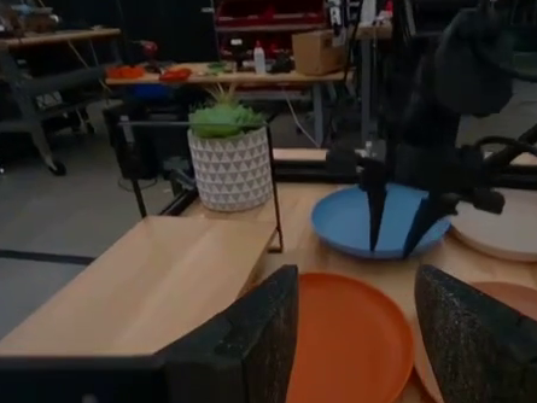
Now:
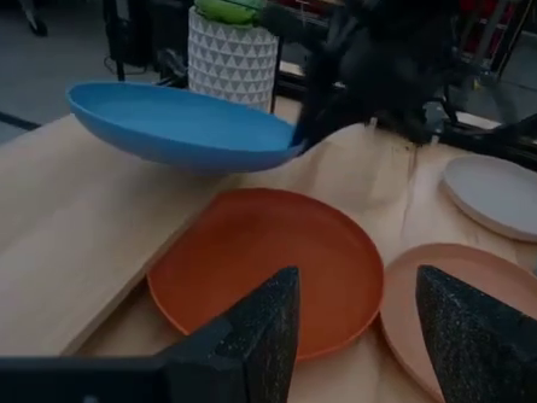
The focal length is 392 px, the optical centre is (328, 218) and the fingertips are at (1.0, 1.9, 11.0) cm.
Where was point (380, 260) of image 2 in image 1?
[404, 315]
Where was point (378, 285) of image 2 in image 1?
[406, 340]
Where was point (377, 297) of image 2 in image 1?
[408, 352]
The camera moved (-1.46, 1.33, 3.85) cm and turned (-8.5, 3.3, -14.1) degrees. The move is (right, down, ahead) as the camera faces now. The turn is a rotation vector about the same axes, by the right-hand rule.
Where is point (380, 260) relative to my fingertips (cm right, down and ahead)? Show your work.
Same point in image 1: (404, 315)
Lens distortion: small
Corrected for the turn = (404, 315) rotated by (8.5, -3.3, 14.1) degrees = (361, 267)
Parallax in x = 361 - 380 = -19 px
Pixels from centre = 361 - 328 = 33 px
Depth = (focal length * move right - pixels from centre * move ahead) / parallax = (392 * (-1.46) - 33 * 3.85) / (-19) = (-572.32 - 127.05) / (-19) = -699.37 / (-19) = 36.8 cm
Right of the camera = (x - centre x) * depth / focal length = (380 - 328) * 36.8 / 392 = 4.9 cm
Down from the camera = (y - centre y) * depth / focal length = (260 - 218) * 36.8 / 392 = 3.9 cm
Offset = (right, down, depth) - fingertips = (4.9, 3.9, 36.8) - (1.0, 1.9, 11.0) = (3.9, 2.0, 25.8) cm
Is that point where the fingertips would close? no
